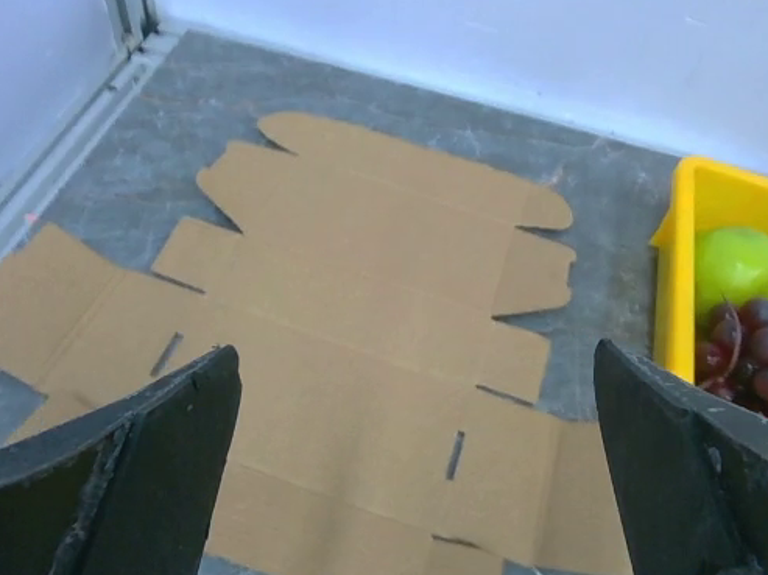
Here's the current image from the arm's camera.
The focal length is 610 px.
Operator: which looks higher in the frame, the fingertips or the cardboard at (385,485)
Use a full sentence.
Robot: In the frame, the fingertips appear higher than the cardboard at (385,485).
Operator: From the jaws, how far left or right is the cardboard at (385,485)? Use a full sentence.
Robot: I need to move sideways to line up with the cardboard at (385,485), and the move is 1.8 centimeters to the left.
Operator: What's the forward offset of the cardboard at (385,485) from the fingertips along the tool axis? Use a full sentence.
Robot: The fingertips would draw level with the cardboard at (385,485) after a forward move of 4.7 centimeters.
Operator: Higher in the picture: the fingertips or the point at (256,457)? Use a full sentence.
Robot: In the picture, the fingertips appear higher than the point at (256,457).
